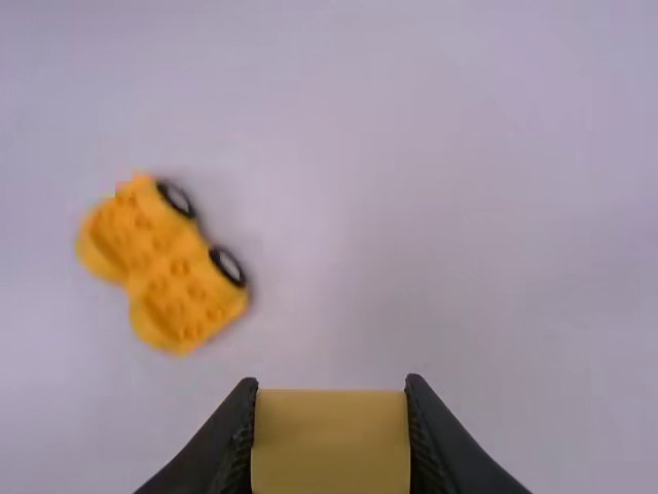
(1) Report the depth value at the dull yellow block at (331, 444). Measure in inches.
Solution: Roughly 3.2 inches from the viewpoint.
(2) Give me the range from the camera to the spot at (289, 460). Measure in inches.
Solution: 3.2 inches or so.
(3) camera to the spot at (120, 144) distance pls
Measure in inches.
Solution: 9.5 inches.
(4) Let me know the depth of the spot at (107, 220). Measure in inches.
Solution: It's 8.6 inches away.
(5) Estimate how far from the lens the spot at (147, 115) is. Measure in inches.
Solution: I'd say 9.4 inches.
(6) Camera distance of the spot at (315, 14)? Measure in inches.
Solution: Its depth is about 9.0 inches.
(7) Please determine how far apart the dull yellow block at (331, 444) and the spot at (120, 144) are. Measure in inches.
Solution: ~8.9 inches
